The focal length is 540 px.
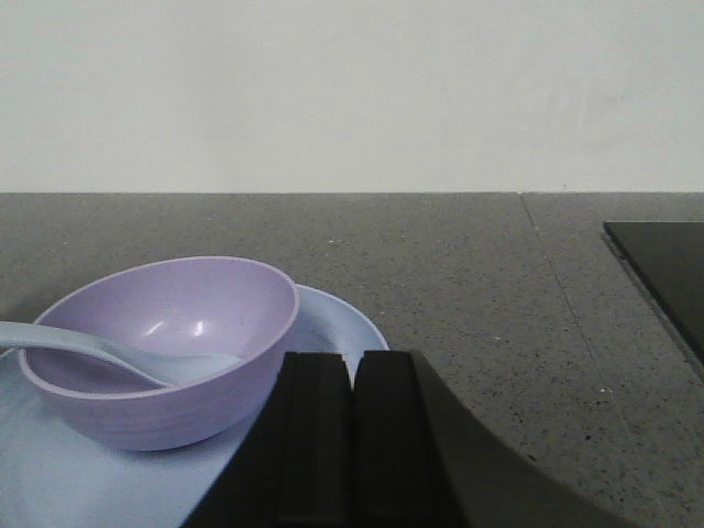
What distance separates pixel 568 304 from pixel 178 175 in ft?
1.545

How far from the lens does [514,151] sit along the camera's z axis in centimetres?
59.4

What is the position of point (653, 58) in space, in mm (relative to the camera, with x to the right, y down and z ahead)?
(297, -185, 539)

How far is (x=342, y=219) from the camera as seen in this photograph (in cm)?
55.8

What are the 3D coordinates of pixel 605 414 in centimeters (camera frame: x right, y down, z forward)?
(13.4, 8.8, 28.9)

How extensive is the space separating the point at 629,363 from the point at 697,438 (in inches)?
2.43

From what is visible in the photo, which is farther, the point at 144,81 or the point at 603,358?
the point at 144,81

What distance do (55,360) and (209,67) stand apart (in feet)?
1.386

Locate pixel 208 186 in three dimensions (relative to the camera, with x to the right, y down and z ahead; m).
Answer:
(-0.173, -0.073, 0.661)

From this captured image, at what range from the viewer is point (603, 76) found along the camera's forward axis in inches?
21.73

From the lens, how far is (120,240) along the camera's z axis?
0.538 metres

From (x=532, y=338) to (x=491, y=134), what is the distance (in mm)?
300

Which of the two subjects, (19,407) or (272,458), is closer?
(272,458)

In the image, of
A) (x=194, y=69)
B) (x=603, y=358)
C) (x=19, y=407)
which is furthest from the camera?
(x=194, y=69)

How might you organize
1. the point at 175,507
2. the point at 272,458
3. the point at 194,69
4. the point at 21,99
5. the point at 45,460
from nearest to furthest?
the point at 272,458 < the point at 175,507 < the point at 45,460 < the point at 194,69 < the point at 21,99

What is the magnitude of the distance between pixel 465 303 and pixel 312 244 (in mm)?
168

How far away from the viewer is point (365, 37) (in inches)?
22.39

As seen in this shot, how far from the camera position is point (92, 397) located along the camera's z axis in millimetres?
219

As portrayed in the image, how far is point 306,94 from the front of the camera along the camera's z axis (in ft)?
1.969

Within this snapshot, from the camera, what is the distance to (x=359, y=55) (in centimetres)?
57.7

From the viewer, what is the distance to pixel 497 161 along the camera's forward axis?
60.1 centimetres

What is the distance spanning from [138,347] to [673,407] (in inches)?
11.76

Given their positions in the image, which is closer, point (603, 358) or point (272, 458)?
point (272, 458)
